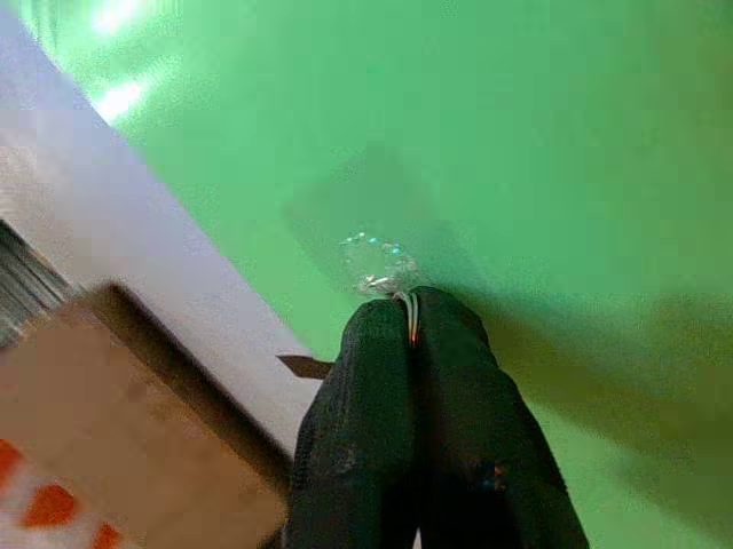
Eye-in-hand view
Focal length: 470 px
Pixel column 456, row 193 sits 8.3 centimeters from the camera.
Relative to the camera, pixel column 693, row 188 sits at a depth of 6.2 centimeters.
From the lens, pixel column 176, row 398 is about 55.2 centimeters away.
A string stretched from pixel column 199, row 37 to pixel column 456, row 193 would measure 6.2 centimeters.
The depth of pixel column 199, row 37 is 9.5 centimeters.
